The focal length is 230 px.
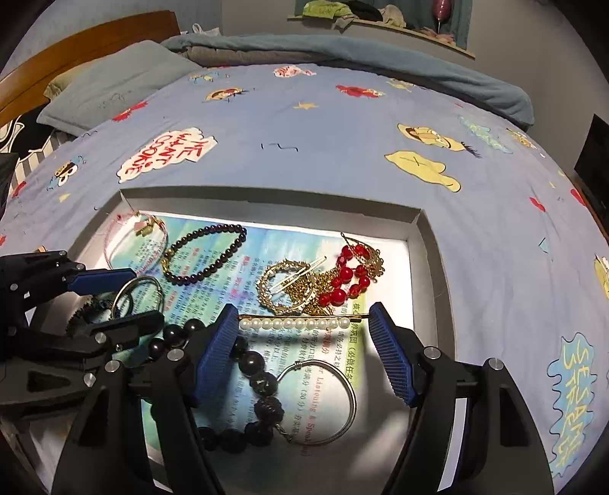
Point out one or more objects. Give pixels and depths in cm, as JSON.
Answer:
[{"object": "pearl bar clip", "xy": [293, 324], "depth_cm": 11.9}]

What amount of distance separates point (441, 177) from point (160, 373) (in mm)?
310

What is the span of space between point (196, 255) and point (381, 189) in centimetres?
18.2

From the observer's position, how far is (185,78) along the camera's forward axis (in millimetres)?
632

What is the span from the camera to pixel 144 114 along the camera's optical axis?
42.6cm

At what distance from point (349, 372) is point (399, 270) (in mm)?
81

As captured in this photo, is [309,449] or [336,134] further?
[336,134]

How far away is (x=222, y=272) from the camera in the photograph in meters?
0.163

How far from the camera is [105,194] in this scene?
234 millimetres

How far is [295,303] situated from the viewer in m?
0.146

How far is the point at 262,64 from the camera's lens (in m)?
0.750

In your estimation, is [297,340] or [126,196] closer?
[297,340]

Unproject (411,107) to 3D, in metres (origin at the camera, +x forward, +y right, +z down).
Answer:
(0.430, 0.256, -0.331)

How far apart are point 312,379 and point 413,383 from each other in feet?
0.222

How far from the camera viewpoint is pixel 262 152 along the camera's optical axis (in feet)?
0.889

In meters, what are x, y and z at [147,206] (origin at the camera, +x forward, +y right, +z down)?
(0.201, -0.158, -0.044)

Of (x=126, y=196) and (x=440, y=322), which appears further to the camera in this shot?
(x=126, y=196)

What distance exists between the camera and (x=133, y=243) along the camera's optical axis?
183mm
